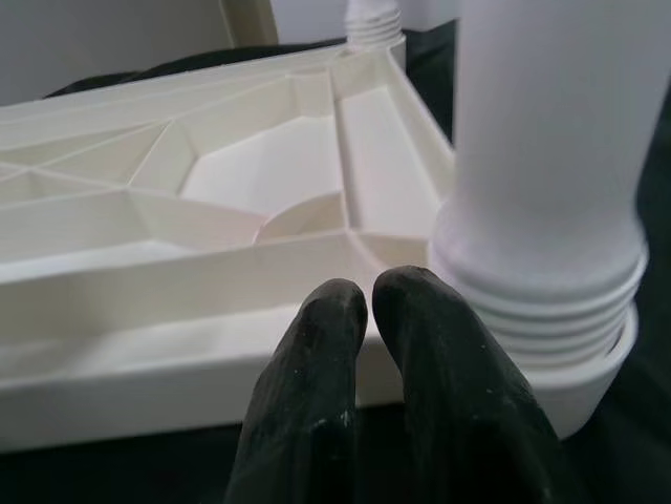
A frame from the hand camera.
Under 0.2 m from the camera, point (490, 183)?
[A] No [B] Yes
B
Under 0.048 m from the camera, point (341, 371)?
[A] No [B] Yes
A
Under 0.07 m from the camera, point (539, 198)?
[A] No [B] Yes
A
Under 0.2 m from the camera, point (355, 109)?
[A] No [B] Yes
A
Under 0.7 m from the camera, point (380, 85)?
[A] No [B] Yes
B
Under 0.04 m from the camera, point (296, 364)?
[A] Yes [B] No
B
